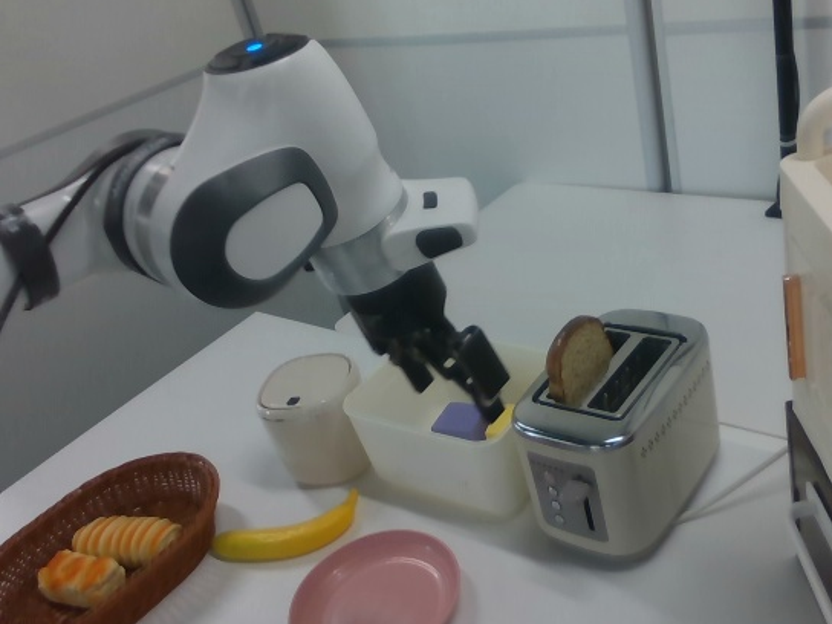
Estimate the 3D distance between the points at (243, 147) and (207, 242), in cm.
6.4
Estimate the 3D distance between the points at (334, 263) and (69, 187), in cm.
18.5
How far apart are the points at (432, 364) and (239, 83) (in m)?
0.270
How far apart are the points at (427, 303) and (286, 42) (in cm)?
21.4
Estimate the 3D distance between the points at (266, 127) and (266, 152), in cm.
1.5
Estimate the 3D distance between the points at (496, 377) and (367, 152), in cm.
21.0
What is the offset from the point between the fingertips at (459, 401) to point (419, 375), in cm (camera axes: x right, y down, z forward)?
-3.6, -2.3, 1.8
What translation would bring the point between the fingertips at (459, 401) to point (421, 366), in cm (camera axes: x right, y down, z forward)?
-3.5, -3.1, 1.7
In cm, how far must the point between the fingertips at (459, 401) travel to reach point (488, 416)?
5.1
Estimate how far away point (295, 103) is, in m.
0.581
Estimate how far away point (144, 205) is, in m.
0.584
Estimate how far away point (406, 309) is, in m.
0.700
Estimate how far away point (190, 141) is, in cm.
58.2
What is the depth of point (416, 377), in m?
0.834
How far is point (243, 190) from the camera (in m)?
0.564
